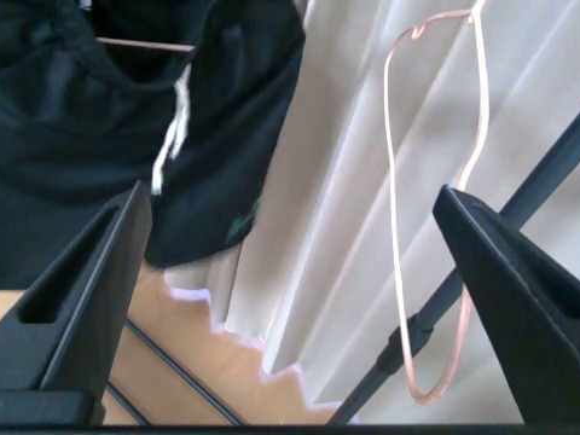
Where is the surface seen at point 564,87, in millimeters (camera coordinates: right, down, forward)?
(325, -154, 475)

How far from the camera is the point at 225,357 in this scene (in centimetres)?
115.0

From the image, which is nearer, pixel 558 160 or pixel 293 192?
pixel 558 160

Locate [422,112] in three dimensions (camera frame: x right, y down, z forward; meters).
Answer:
(0.202, -0.161, 0.606)

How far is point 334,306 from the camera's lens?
3.316 ft

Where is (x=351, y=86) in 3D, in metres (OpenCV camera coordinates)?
(0.099, -0.215, 0.639)

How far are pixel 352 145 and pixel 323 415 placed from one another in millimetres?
806

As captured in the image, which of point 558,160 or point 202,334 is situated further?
point 202,334

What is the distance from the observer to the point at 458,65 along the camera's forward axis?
21.29 inches

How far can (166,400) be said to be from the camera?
3.339ft

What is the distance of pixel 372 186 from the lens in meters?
0.736

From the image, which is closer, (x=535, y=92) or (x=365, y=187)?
(x=535, y=92)

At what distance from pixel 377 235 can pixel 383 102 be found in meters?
0.285

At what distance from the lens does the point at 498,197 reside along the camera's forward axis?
59.9cm

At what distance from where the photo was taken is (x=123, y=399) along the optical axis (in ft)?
3.225

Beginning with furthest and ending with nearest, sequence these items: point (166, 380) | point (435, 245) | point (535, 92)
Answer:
point (166, 380) > point (435, 245) > point (535, 92)

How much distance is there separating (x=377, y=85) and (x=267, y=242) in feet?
1.543

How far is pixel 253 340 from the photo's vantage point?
3.984 feet

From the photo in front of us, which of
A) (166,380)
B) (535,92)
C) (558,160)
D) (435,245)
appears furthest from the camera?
(166,380)

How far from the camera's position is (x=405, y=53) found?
567 millimetres

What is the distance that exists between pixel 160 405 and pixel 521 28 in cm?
109.1

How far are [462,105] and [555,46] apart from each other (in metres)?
0.127

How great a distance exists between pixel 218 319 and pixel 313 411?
0.390 meters
